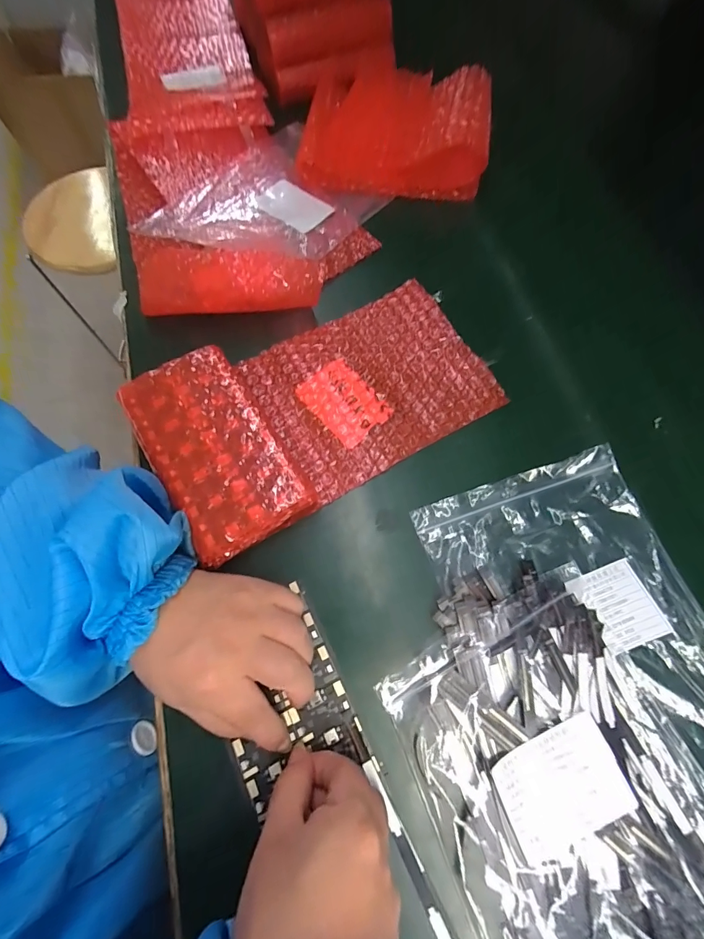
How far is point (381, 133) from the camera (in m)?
0.390
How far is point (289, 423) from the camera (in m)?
0.289
